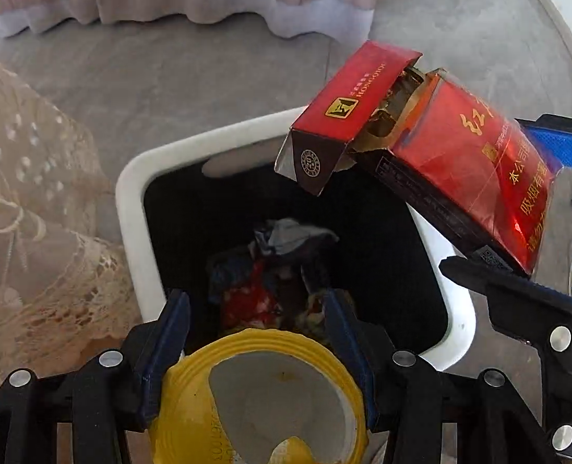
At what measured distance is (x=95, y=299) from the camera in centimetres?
16.1

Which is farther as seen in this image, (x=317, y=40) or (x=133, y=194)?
(x=317, y=40)

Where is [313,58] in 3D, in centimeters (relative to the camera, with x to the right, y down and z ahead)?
(6.3, -35.1, 58.3)

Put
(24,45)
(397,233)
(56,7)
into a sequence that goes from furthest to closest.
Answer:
(24,45) > (56,7) > (397,233)

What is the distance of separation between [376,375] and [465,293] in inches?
6.28

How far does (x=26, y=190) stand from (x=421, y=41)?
83.1 cm

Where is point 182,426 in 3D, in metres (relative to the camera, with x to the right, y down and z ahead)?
(-0.024, 0.048, 0.065)

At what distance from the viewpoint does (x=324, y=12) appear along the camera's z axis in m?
0.495

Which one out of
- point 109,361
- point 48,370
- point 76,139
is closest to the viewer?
point 109,361

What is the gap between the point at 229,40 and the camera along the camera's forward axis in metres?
0.577

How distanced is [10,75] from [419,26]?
861 mm

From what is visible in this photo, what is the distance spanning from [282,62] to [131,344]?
0.616 meters

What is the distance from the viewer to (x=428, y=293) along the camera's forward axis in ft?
0.704

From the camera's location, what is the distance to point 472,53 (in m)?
0.659

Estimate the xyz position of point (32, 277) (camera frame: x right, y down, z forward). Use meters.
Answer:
(-0.112, 0.022, 0.109)

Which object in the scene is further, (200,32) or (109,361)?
(200,32)

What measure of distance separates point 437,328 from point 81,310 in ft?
0.748

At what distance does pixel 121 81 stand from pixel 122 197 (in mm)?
503

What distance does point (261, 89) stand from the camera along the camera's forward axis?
0.553 meters

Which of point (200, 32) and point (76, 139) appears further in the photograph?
point (200, 32)

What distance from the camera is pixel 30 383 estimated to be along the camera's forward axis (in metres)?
0.053

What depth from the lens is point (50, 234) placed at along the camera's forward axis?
127 millimetres

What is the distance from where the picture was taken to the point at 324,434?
0.221ft
